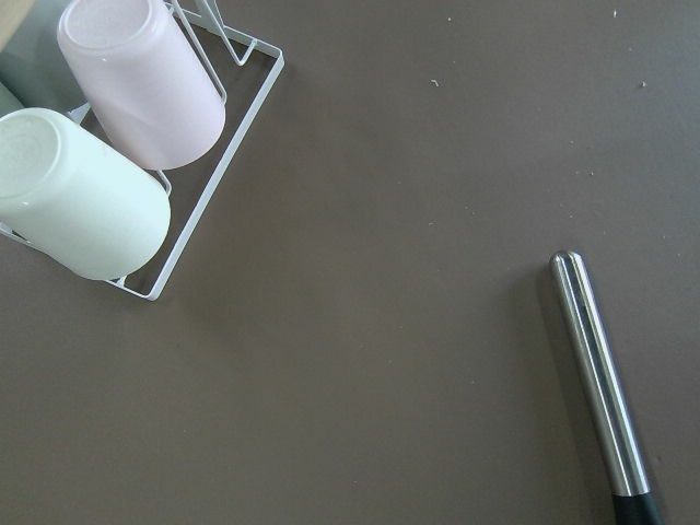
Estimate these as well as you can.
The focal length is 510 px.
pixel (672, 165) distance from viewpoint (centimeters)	41.1
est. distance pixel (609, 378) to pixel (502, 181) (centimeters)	16.7
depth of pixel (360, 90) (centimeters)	42.6
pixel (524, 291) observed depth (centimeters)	38.7
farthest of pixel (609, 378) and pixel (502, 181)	pixel (502, 181)
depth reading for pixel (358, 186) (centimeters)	40.7
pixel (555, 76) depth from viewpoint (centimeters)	43.0
